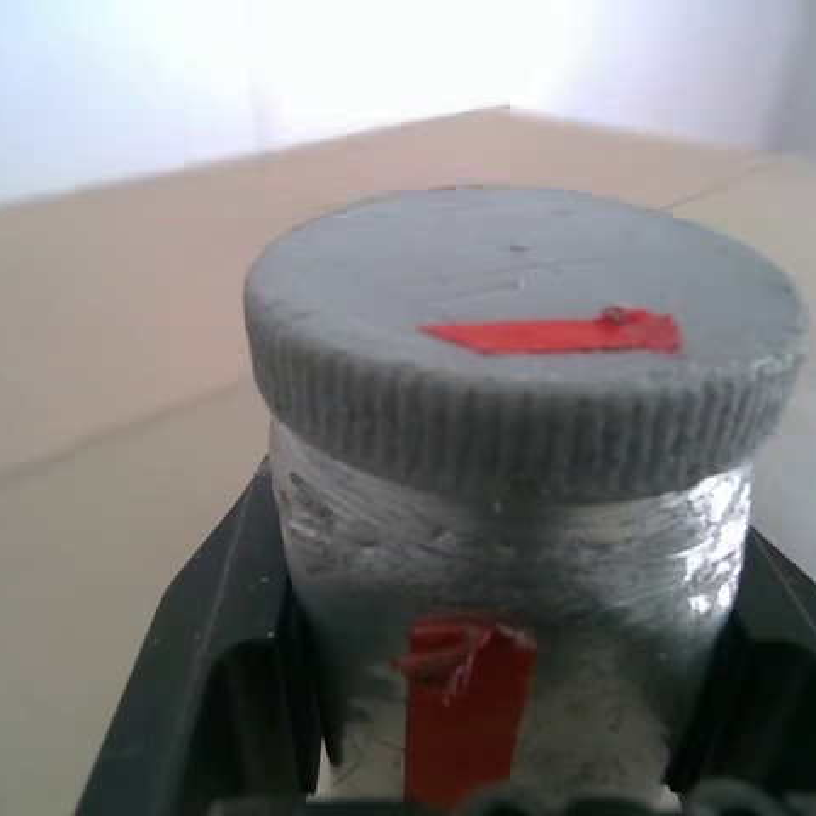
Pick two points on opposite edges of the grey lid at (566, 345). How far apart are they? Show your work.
Actual size ≈ 4.6 cm
Edge pixels: (248, 328), (802, 358)
Size in pixels = √((802 − 248)² + (358 − 328)²) = 555 px
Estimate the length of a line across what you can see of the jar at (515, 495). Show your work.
Actual size ≈ 4.2 cm
Edge pixels: (277, 502), (748, 490)
Size in pixels = √((748 − 277)² + (502 − 490)²) = 471 px
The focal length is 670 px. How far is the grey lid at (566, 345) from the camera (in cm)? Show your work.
Distance = focal length × actual size ÷ size in pixels = 670 × 4.6 ÷ 555 = 5.6 cm
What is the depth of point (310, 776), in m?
0.067
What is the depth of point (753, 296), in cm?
6.0
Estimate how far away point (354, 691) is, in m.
0.063
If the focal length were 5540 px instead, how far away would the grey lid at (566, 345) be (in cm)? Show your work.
Distance = focal length × actual size ÷ size in pixels = 5540 × 4.6 ÷ 555 = 45.9 cm
